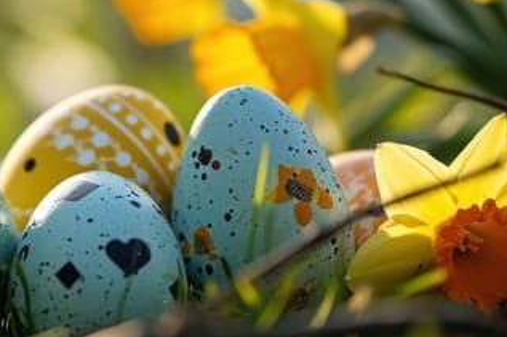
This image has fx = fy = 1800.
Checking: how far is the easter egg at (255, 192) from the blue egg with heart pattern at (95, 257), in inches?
1.8
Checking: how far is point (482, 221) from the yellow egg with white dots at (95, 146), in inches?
4.1
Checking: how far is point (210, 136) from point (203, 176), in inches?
0.4
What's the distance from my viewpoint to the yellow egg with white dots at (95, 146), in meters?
0.483
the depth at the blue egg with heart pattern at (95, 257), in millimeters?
429
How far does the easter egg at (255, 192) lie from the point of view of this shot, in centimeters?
44.3
